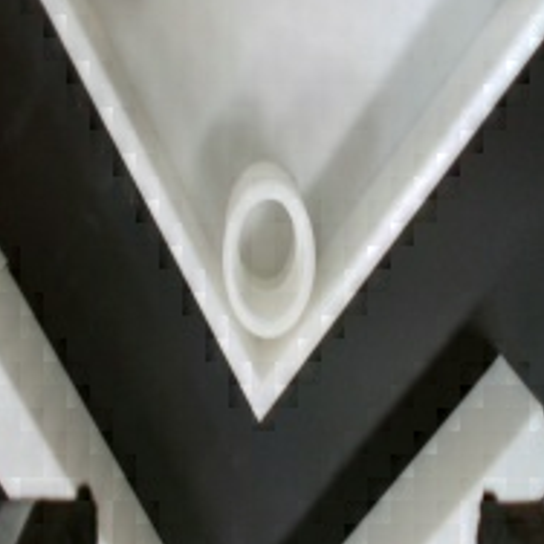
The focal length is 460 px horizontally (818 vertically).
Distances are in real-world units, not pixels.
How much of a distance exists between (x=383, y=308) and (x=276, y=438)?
5.6cm

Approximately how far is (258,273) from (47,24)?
0.315ft

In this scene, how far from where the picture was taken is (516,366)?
205 mm

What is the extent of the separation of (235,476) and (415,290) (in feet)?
0.296

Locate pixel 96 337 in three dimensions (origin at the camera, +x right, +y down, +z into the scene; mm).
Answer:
(-73, 15, 189)

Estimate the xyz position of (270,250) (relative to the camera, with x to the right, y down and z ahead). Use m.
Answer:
(-0.001, -0.005, 0.187)

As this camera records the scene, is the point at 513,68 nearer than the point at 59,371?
Yes

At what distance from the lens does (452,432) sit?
0.657 feet

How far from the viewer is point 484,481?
179 mm

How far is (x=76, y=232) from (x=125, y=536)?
73mm

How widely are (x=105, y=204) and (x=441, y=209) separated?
0.136 metres

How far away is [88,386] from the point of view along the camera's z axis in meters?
0.192

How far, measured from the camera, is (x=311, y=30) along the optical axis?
0.176 meters

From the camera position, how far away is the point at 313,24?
0.576 ft

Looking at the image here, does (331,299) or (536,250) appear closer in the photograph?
(331,299)

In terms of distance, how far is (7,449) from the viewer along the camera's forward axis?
0.165 metres

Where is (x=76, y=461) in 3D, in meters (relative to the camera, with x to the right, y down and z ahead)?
(-0.076, 0.042, 0.176)

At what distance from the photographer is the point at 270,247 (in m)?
0.187

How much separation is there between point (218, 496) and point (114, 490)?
0.045 meters

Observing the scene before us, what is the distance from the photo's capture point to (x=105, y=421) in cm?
19.5
